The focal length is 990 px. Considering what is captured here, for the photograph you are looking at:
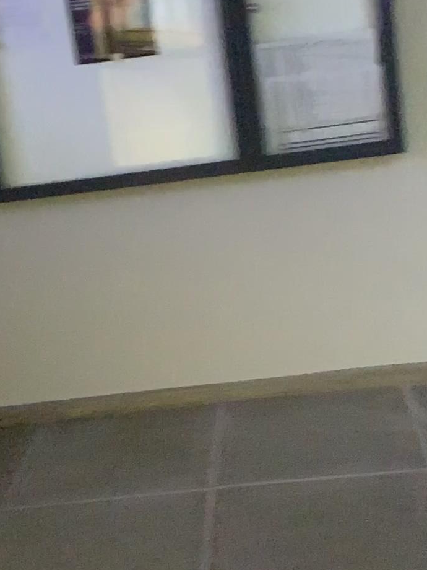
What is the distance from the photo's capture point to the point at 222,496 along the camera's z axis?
9.97ft

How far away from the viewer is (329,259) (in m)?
3.59

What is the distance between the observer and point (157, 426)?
360 cm

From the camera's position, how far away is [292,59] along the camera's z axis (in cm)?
338

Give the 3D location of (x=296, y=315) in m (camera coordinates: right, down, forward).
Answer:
(0.31, 0.11, 3.66)

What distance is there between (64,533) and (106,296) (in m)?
1.00

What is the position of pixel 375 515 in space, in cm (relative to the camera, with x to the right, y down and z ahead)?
(46, 64, 283)

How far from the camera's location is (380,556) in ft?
8.64

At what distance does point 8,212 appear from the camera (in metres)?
3.60

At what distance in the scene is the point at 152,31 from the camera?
338 cm

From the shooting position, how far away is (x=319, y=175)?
3509 millimetres

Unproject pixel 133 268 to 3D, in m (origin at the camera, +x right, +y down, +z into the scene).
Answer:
(-0.29, -0.06, 3.64)

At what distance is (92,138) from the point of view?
3505 millimetres
